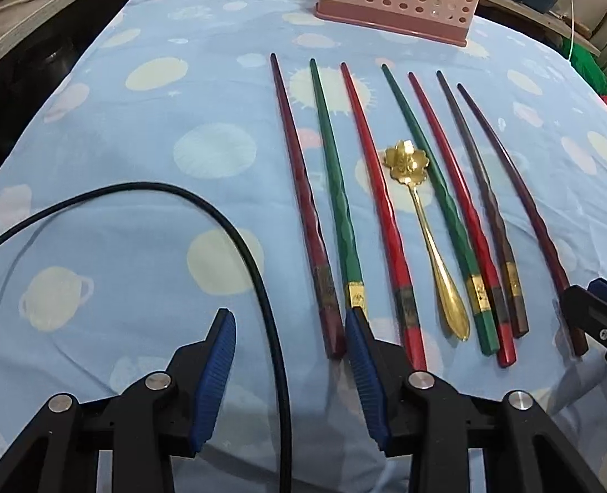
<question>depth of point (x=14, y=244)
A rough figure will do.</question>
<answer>approx. 139 mm</answer>
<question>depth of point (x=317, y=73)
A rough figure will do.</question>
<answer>approx. 239 mm</answer>
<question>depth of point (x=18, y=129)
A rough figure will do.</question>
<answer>approx. 397 mm</answer>
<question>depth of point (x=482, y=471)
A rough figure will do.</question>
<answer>approx. 105 mm</answer>
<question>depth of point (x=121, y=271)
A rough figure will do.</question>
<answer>approx. 141 mm</answer>
